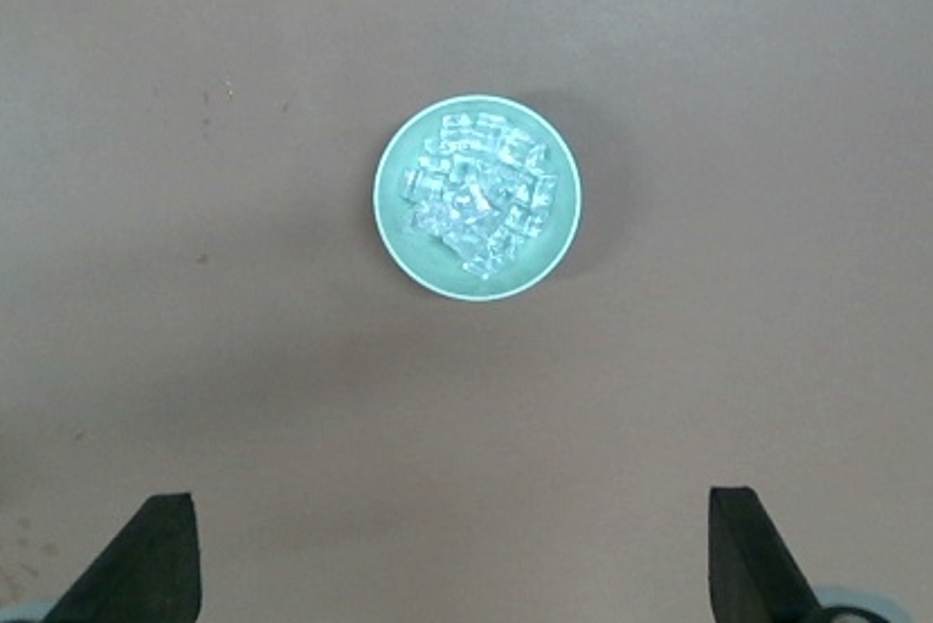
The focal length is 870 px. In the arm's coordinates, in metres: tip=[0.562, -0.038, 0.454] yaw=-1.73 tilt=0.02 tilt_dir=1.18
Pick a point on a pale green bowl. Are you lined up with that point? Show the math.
Pale green bowl: at (390, 212)
Spot straight below the gripper: (500, 207)
Error right in the image ~ -0.074 m
Error up in the image ~ -0.001 m
Image right, in the arm's axes = (cos(yaw), sin(yaw)) = (cos(-1.73), sin(-1.73)) = (-0.159, -0.987)
Image up, in the arm's axes = (-sin(yaw), cos(yaw)) = (0.987, -0.159)
Move = error right * image right + error up * image up = -0.074 * (-0.159, -0.987) + (-0.001) * (0.987, -0.159) = (0.011, 0.073) m
Target = tip + move = (0.562, -0.038) + (0.011, 0.073) = (0.573, 0.035) m
Distance to move = sqrt(0.011**2 + 0.073**2) = 0.074 m
Lined up (within 0.02 m)? 0.074 >= 0.02, so no
